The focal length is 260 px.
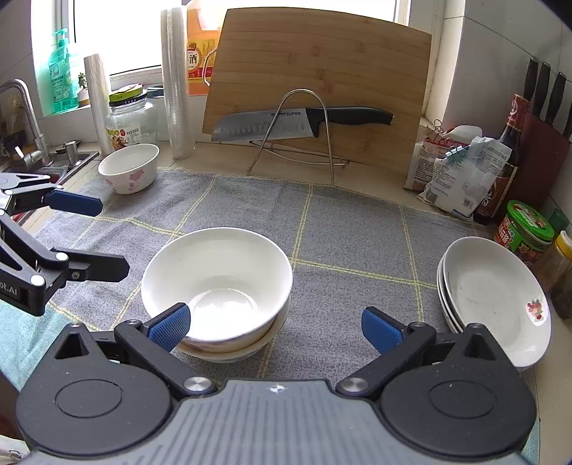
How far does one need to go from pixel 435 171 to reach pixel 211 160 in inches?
15.65

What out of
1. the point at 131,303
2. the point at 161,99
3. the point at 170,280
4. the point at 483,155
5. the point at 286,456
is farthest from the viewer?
the point at 161,99

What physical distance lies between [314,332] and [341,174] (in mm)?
305

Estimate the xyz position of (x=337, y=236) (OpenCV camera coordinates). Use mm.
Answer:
(77, -12, 334)

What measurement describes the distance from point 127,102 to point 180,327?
1.593ft

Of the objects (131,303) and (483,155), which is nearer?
(131,303)

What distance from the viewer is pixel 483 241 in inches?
10.71

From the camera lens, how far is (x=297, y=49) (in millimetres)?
339

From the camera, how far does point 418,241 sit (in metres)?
0.333

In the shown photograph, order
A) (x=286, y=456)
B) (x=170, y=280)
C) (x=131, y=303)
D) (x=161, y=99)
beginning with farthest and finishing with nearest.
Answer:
(x=161, y=99), (x=131, y=303), (x=170, y=280), (x=286, y=456)

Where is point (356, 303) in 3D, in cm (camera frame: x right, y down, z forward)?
(8.3, 5.9, 26.2)

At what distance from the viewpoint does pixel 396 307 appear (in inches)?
10.19

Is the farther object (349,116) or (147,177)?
(147,177)

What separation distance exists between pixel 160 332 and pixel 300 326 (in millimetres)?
167

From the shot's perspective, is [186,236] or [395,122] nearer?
[186,236]

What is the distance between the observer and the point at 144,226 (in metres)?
0.327

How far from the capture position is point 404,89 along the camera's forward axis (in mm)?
319

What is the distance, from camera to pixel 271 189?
40.0 centimetres

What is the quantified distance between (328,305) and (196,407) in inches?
8.84

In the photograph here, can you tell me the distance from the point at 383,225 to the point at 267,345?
236 mm

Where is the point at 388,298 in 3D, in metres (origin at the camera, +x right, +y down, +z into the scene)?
(0.121, 0.057, 0.267)

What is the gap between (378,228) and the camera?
1.148 feet

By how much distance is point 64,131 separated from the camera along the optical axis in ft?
1.850
